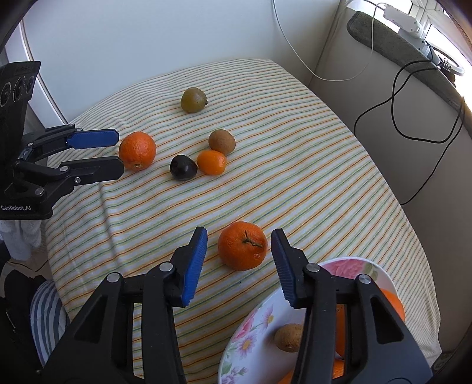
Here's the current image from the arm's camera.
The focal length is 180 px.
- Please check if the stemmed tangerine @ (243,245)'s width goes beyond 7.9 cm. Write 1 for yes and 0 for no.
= 0
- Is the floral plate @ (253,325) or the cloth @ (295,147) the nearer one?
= floral plate
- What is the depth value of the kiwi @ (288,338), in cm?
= 9.1
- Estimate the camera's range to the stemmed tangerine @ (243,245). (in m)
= 0.119
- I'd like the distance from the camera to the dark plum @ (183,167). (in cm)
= 15.5
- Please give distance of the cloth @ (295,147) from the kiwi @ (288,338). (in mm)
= 190
